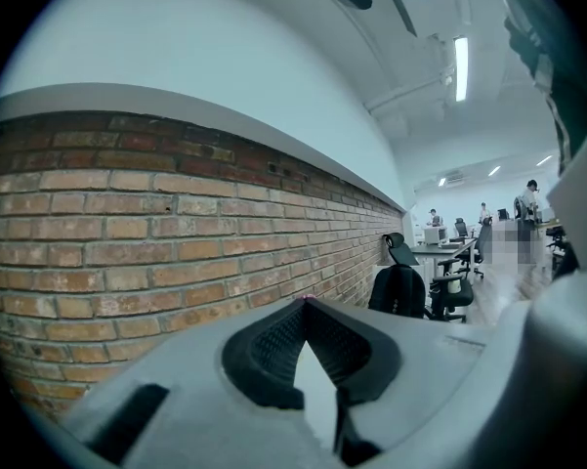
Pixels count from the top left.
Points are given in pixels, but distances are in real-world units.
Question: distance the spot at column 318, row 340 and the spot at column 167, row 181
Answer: 46 cm

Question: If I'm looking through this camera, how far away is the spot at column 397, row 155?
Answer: 255 cm

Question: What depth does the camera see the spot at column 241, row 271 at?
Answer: 43 cm

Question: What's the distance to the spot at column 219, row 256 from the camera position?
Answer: 39 cm

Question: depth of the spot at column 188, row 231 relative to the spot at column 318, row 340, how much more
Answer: 25 cm

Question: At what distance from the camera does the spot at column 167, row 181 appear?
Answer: 31 cm

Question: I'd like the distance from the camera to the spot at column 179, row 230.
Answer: 32 cm

